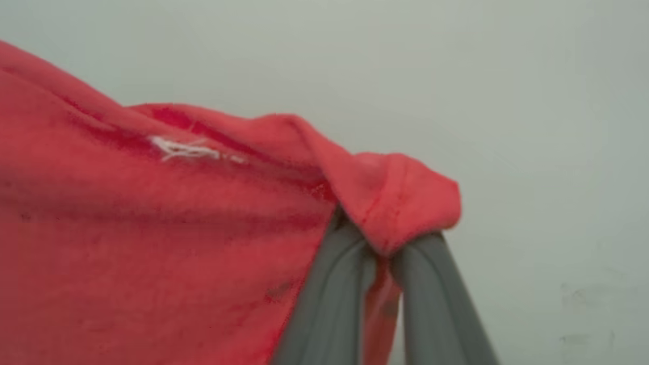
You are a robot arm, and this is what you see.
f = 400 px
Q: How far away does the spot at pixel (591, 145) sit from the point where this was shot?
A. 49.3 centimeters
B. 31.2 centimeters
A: A
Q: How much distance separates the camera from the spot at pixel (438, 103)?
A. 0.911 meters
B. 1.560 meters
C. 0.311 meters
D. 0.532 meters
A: D
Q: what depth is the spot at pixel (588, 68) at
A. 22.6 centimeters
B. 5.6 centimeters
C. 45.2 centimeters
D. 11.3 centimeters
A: C
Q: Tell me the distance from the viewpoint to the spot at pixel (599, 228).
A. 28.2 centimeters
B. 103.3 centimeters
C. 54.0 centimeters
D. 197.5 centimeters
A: C
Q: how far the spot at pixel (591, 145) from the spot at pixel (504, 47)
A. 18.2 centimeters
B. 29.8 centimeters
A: A
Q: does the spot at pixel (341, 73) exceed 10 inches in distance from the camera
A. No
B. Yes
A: B
